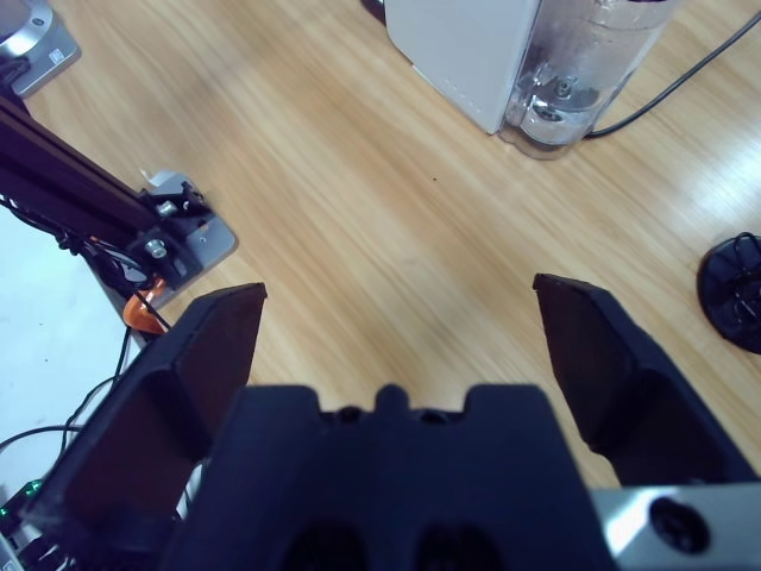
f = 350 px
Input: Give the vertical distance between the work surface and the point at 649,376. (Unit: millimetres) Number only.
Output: 251
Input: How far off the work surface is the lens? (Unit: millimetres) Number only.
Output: 327
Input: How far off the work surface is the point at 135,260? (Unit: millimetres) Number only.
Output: 41
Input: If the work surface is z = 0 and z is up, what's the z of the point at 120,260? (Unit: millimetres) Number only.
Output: 45
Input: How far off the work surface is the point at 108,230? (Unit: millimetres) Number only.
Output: 67
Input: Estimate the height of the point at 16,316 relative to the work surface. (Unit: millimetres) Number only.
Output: 0
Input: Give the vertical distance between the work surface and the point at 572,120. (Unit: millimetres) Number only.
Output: 54
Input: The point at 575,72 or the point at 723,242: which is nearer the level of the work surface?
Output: point at 723,242
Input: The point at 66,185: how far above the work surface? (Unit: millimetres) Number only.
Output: 121
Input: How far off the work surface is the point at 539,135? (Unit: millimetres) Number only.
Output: 31
